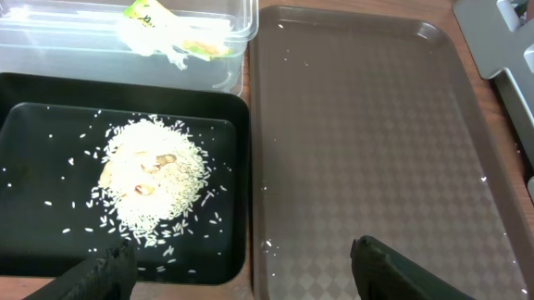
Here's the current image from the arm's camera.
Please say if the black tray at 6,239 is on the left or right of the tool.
left

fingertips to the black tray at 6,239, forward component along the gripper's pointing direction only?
roughly 134 millimetres

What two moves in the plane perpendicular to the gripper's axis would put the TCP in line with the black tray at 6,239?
left by 215 millimetres, down by 123 millimetres

